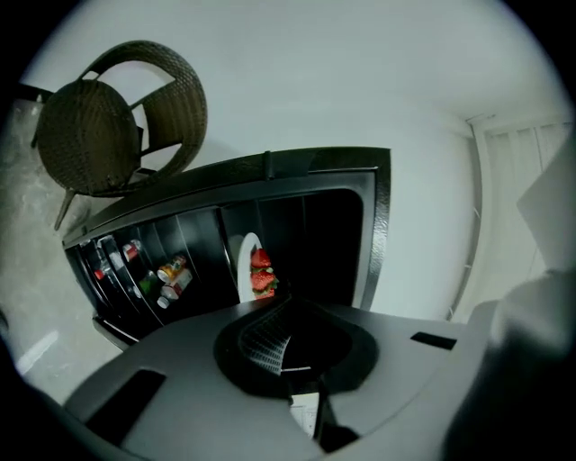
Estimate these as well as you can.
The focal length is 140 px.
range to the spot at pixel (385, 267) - 776 mm
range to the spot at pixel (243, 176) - 102 mm
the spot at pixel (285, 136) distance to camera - 636 mm
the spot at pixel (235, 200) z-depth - 108 mm
